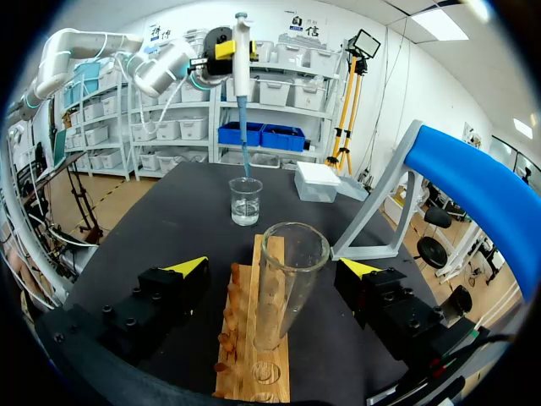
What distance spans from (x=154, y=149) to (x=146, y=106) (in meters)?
0.713

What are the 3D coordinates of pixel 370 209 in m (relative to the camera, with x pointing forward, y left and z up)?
(0.249, -0.150, -0.018)

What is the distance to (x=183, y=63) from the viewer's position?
320 millimetres

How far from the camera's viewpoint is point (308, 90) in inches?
54.28

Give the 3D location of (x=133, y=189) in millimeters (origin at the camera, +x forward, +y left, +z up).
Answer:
(1703, 1736, 97)

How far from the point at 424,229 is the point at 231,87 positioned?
2.781 metres

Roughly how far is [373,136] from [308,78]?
3.967ft

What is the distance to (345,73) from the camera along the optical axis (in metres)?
1.337

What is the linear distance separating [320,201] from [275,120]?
6.148 ft

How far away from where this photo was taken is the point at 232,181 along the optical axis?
0.353m

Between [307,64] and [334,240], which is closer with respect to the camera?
[334,240]

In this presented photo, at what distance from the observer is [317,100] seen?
1435mm

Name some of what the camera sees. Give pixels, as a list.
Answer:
- clear test tube (287,279)
- rack (245,357)

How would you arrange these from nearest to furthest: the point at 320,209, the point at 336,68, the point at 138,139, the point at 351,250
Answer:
1. the point at 351,250
2. the point at 320,209
3. the point at 336,68
4. the point at 138,139

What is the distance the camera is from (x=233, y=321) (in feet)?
0.496

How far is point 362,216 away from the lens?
0.864ft

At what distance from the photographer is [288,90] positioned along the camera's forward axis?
54.76 inches

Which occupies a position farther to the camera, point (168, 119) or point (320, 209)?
point (168, 119)
